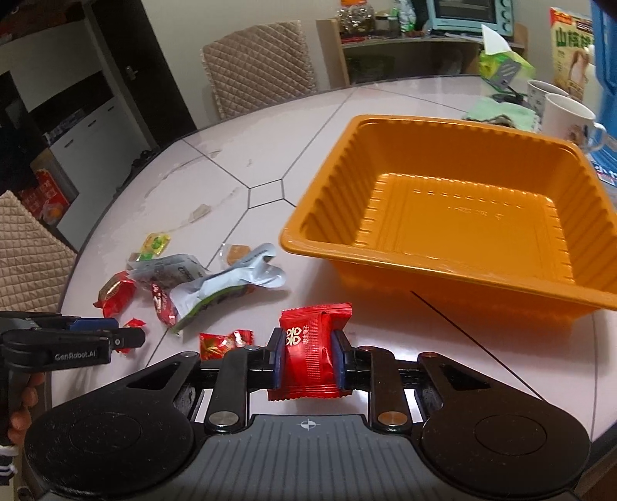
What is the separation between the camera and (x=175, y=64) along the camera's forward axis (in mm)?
1041

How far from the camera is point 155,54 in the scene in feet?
6.433

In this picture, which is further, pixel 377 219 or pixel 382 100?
pixel 382 100

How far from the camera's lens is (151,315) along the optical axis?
0.267 m

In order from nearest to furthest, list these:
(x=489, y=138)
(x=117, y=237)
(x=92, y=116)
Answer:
(x=489, y=138) < (x=117, y=237) < (x=92, y=116)

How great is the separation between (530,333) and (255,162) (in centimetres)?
40.7

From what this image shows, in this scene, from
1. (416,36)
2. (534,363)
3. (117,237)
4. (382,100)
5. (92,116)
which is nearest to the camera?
(534,363)

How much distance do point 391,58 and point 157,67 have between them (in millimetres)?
2334

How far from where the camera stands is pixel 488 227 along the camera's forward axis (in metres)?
0.234

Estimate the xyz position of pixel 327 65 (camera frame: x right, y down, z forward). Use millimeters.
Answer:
(93, -941, 1114)

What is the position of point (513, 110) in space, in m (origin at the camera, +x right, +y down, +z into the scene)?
(0.335, -0.253, 0.328)

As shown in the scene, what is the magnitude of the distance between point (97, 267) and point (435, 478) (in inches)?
18.53

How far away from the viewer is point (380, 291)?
225mm

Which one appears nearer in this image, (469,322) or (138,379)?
(138,379)

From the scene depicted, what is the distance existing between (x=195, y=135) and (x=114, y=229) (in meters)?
0.313

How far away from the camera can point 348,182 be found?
0.254 meters

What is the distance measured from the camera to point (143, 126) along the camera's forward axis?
2495 mm

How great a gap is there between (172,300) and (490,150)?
35.5 cm

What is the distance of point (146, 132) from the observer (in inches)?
100.92

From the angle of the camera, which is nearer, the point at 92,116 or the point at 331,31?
the point at 331,31

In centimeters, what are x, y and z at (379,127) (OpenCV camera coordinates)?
(7.9, -15.3, 28.5)

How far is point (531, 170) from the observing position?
0.231 meters

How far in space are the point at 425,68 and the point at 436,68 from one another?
6.4cm
